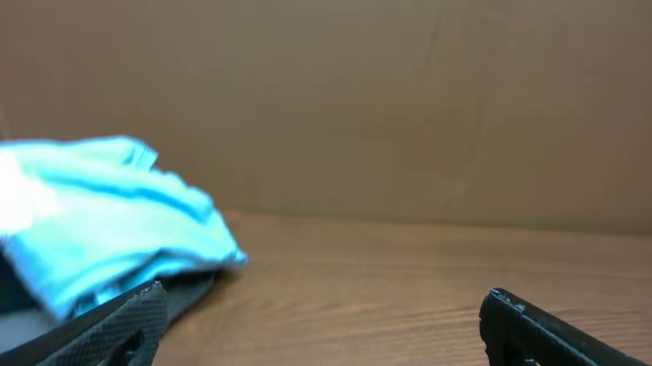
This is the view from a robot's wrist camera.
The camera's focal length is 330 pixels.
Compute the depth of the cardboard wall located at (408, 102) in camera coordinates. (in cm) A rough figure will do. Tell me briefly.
58 centimeters from the camera.
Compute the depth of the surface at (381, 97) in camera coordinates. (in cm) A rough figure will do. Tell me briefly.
57 centimeters from the camera.
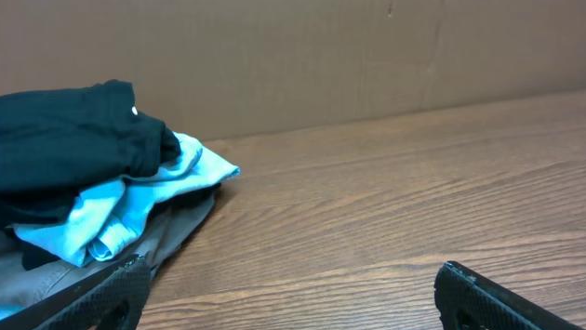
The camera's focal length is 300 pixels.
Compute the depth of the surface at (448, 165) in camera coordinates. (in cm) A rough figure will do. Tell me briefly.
45 centimeters from the camera.
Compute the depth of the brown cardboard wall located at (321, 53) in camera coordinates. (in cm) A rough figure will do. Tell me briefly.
55 centimeters from the camera.
